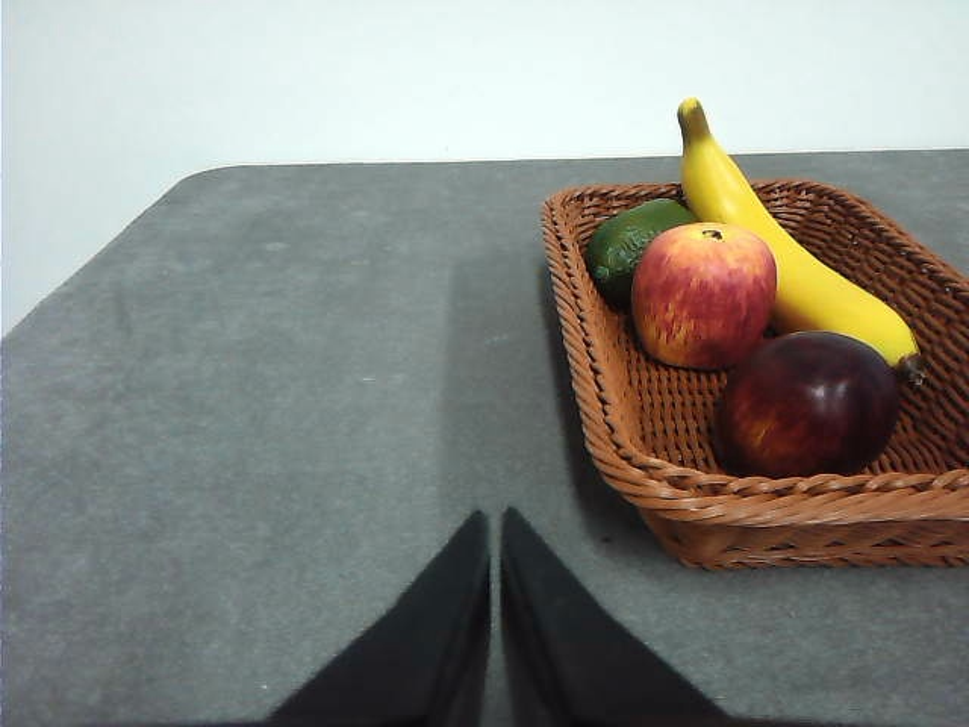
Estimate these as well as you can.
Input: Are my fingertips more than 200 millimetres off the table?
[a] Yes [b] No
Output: b
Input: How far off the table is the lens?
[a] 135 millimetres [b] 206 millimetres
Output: b
